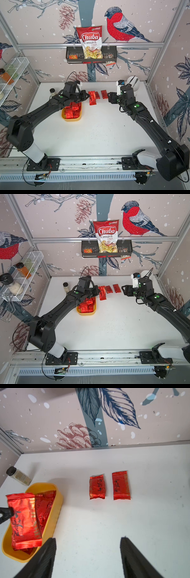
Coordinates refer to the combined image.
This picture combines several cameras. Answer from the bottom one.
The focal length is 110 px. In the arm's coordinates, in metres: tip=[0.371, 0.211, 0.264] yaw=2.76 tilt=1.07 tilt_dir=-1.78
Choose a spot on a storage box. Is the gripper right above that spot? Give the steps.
Storage box: at (54, 516)
Going straight down, the gripper lands at: (114, 553)
Offset right in the image ≈ -0.189 m
Offset up in the image ≈ 0.101 m
Image right, in the arm's axes = (cos(yaw), sin(yaw)) = (cos(2.76), sin(2.76)) = (-0.928, 0.372)
Image up, in the arm's axes = (-sin(yaw), cos(yaw)) = (-0.372, -0.928)
Move = offset right × image right + offset up × image up = -0.189 × (-0.928, 0.372) + 0.101 × (-0.372, -0.928) = (0.138, -0.164) m
Goal = tip + move = (0.371, 0.211) + (0.138, -0.164) = (0.509, 0.047) m
Distance to move = √(0.138² + (-0.164)²) = 0.214 m
Lined up (within 0.02 m)? 0.214 ≥ 0.02, so no
